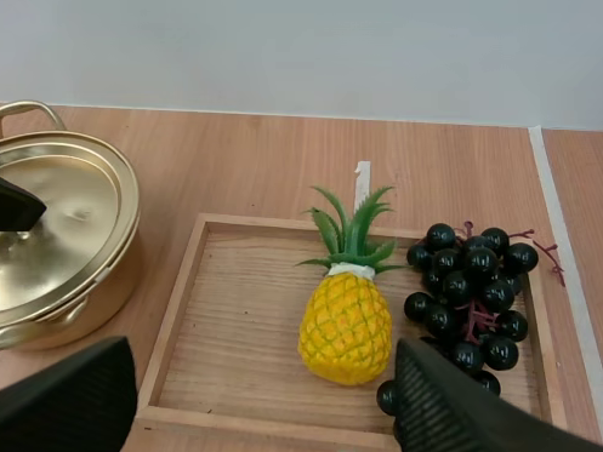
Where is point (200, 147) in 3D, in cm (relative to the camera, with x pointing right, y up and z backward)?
(-9.7, 7.6, -45.8)

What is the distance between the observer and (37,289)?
29.0 cm

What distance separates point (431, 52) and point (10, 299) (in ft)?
1.196

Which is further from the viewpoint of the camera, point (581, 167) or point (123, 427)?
point (581, 167)

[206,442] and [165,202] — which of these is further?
[165,202]

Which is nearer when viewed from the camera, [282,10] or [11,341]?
[11,341]

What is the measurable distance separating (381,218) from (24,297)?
0.263 meters

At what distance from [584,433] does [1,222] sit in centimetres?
39.0

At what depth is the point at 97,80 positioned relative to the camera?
47.4 cm

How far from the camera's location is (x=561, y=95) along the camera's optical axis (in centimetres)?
41.7

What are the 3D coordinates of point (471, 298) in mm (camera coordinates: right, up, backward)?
(110, -47, -299)

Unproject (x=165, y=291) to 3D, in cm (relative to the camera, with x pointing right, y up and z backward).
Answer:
(-10.5, -5.1, -36.6)

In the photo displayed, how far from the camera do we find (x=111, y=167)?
1.138 feet

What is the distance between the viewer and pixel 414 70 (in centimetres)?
41.7

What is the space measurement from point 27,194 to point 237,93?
0.736ft

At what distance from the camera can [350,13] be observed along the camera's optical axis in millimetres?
382

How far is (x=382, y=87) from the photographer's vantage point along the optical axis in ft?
1.432

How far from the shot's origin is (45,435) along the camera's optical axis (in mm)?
81

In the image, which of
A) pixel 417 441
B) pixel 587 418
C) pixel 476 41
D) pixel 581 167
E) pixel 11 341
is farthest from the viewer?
pixel 581 167

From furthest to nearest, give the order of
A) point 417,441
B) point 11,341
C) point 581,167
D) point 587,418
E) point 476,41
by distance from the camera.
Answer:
1. point 581,167
2. point 476,41
3. point 587,418
4. point 11,341
5. point 417,441

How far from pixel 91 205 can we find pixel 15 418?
27.9 centimetres

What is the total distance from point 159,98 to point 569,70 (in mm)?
385

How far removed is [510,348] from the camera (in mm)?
271
